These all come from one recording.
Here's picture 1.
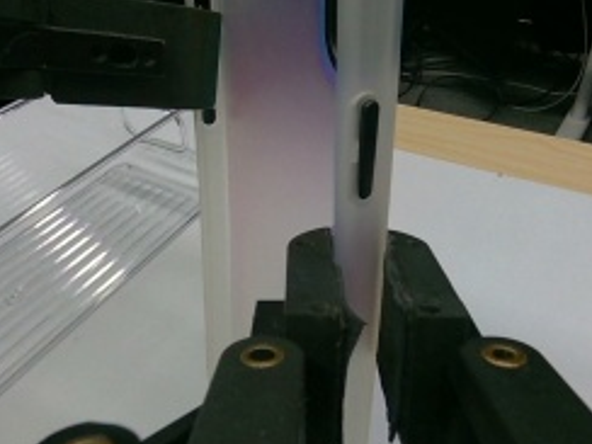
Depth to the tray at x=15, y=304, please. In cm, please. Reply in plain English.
In camera coordinates, the tray at x=15, y=304 has a depth of 28.4 centimeters.
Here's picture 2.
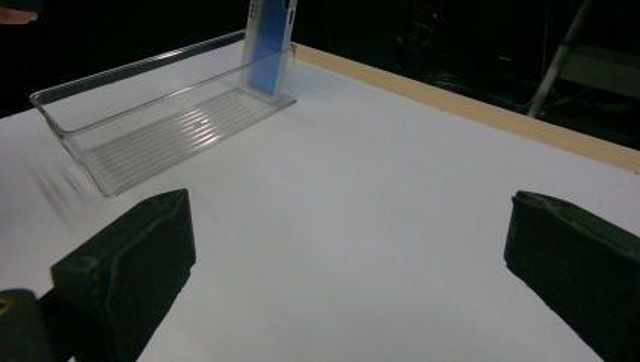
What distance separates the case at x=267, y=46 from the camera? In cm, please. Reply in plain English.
The image puts the case at x=267, y=46 at a depth of 40.6 centimeters.
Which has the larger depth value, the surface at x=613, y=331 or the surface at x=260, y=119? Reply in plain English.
Given the surface at x=613, y=331 and the surface at x=260, y=119, the farther one from the lens is the surface at x=260, y=119.
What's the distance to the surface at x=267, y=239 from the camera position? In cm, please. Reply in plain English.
The surface at x=267, y=239 has a depth from the camera of 26.5 centimeters.
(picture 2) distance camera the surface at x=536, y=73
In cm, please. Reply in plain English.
In camera coordinates, the surface at x=536, y=73 has a depth of 159.5 centimeters.
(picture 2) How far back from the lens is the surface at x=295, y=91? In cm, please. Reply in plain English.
The surface at x=295, y=91 is at a depth of 45.4 centimeters.
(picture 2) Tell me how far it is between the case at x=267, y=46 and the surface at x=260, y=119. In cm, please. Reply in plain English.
Taking depth into account, the case at x=267, y=46 and the surface at x=260, y=119 are 9.4 centimeters apart.
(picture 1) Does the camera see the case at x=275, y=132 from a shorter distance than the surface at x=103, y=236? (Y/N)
Y
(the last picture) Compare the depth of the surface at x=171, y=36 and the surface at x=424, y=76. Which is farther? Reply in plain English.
Comparing the surface at x=171, y=36 with the surface at x=424, y=76, the object at greater depth is the surface at x=424, y=76.
